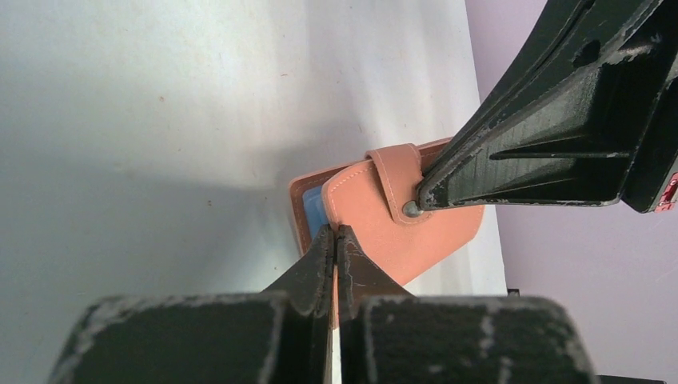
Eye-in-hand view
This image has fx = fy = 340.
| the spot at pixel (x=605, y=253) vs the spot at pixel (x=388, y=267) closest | the spot at pixel (x=388, y=267) |
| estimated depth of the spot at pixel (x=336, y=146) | 21 centimetres |
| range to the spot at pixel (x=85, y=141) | 10 centimetres |
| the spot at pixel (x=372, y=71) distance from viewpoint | 26 centimetres |
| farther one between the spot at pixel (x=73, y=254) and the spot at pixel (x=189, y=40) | the spot at pixel (x=189, y=40) |
